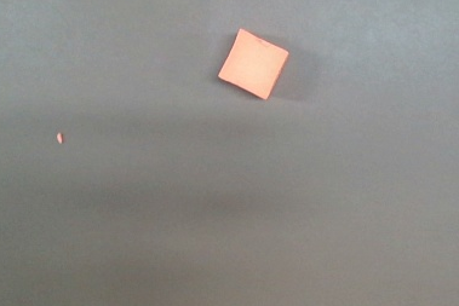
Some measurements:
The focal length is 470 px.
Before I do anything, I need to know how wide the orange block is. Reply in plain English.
It measures about 6.0 cm.
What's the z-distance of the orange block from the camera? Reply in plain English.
54.0 cm or so.
